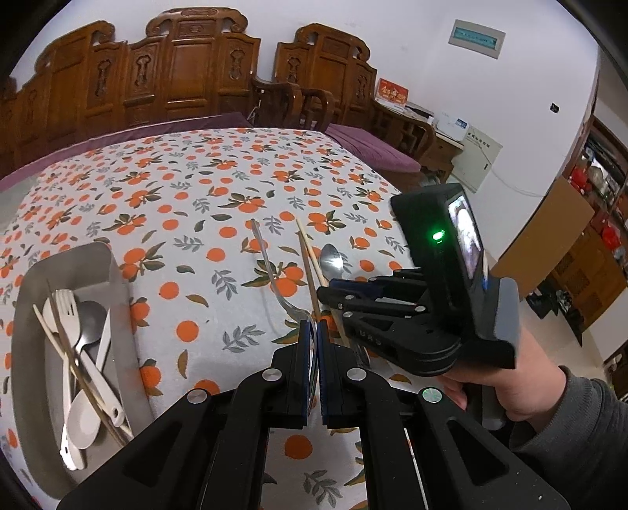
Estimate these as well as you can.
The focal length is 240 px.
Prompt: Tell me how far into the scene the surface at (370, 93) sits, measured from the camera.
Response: Estimated at 127.0 centimeters.

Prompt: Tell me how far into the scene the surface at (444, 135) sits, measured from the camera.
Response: Estimated at 129.4 centimeters.

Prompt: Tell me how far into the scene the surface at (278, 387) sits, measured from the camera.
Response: Estimated at 7.5 centimeters.

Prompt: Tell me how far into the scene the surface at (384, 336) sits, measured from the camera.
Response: Estimated at 14.0 centimeters.

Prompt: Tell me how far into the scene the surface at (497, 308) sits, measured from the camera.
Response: Estimated at 11.6 centimeters.

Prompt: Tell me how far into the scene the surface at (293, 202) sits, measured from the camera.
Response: Estimated at 35.6 centimeters.

